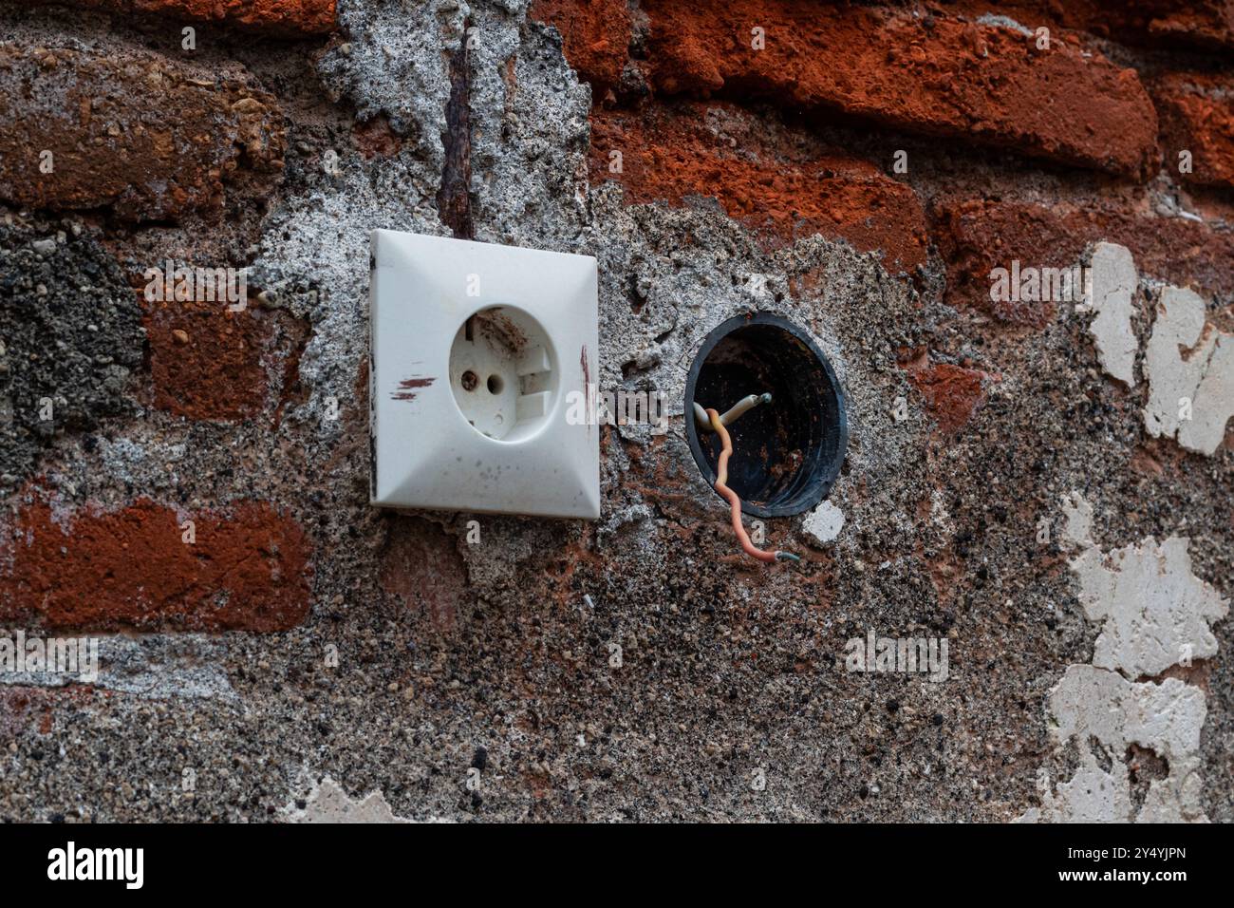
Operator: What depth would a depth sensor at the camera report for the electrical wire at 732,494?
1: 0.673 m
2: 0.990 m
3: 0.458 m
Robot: 1
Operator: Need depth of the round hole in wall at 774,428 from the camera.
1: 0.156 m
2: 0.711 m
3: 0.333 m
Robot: 2
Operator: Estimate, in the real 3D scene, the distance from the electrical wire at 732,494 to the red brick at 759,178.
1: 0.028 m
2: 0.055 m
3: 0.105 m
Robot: 3
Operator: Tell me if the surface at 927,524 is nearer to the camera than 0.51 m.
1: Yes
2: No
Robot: 2
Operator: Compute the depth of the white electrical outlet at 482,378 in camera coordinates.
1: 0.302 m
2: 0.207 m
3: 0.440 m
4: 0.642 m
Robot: 4
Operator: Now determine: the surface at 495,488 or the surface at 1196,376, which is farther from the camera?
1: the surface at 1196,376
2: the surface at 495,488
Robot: 1
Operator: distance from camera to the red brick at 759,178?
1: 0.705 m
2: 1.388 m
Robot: 1
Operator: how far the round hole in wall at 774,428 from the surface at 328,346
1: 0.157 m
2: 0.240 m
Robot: 1
